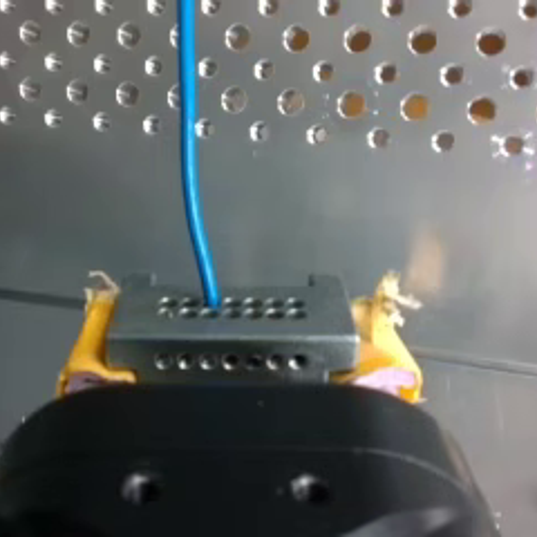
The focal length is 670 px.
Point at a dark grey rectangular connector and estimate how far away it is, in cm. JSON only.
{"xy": [278, 334], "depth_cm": 12.1}
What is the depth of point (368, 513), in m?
0.075
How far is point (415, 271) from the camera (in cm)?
22.4
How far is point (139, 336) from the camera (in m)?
0.123
